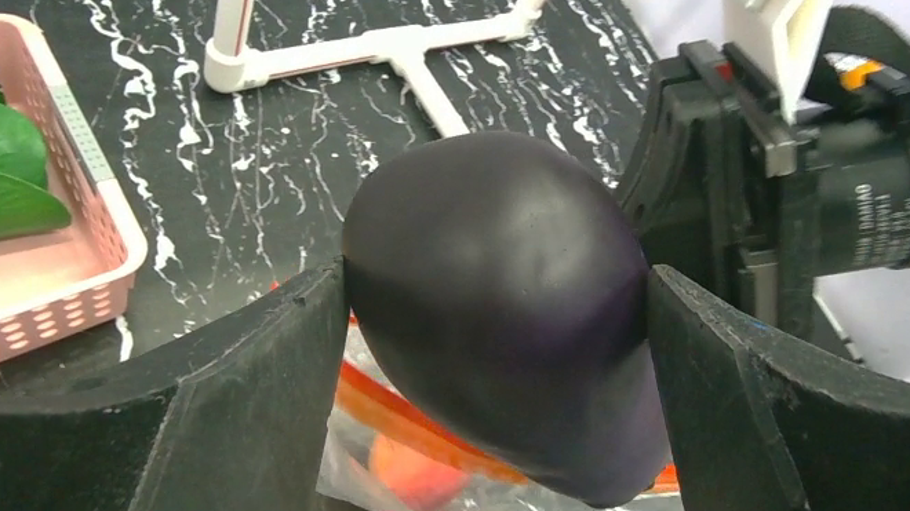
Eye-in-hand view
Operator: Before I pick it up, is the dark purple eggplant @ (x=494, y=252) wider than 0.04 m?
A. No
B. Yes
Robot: B.
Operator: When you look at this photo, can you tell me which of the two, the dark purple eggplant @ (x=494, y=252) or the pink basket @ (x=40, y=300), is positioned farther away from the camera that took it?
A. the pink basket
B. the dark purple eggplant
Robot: A.
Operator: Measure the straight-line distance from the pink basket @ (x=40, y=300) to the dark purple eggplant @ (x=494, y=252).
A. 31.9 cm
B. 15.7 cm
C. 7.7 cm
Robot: A.
